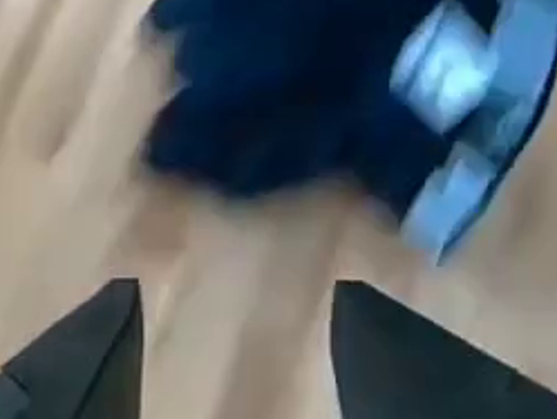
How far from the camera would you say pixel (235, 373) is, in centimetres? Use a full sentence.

From the lens, pixel (235, 373) is about 40.2 centimetres away.

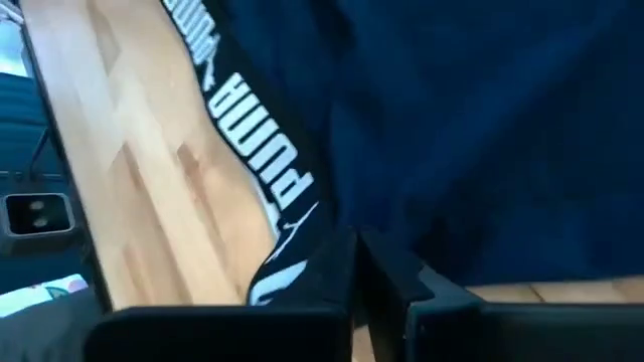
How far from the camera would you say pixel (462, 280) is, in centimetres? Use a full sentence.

From the lens, pixel (462, 280) is about 12.4 centimetres away.

